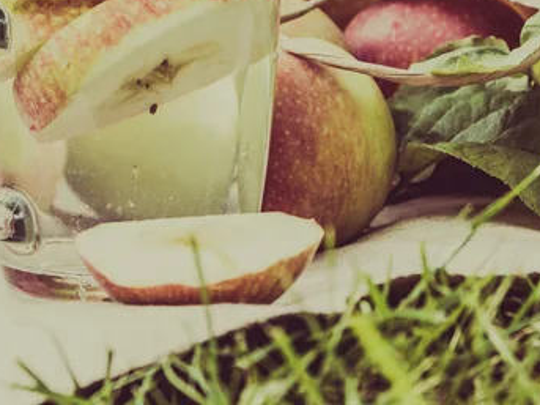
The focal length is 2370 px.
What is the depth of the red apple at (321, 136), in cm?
62.1
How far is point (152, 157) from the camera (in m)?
0.57
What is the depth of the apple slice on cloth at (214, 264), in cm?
55.9
